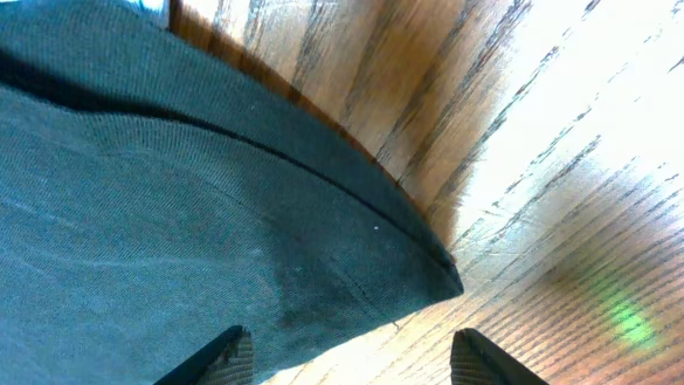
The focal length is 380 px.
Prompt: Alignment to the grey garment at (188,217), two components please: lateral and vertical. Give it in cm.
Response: left by 5 cm, up by 3 cm

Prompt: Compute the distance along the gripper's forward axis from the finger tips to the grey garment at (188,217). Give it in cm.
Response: approximately 2 cm

